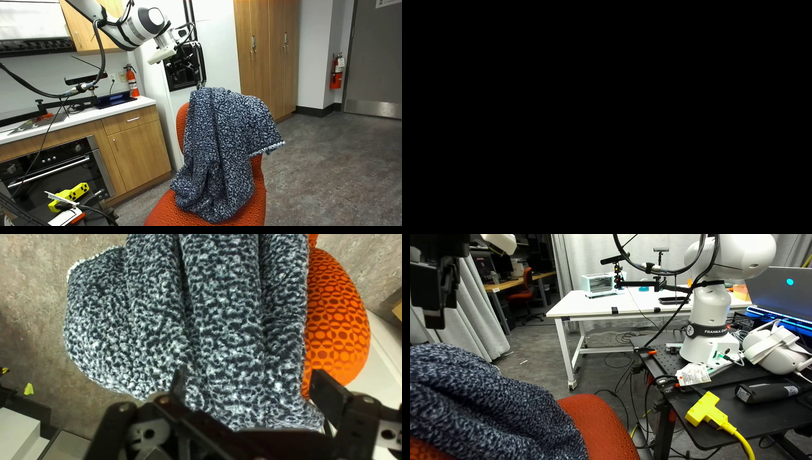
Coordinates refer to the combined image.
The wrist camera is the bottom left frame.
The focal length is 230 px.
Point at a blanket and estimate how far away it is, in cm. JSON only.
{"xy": [207, 321], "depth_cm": 28.5}
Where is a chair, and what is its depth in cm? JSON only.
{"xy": [337, 325], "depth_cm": 31.6}
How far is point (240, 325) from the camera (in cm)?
27.4
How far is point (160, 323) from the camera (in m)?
0.304
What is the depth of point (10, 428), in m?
2.124
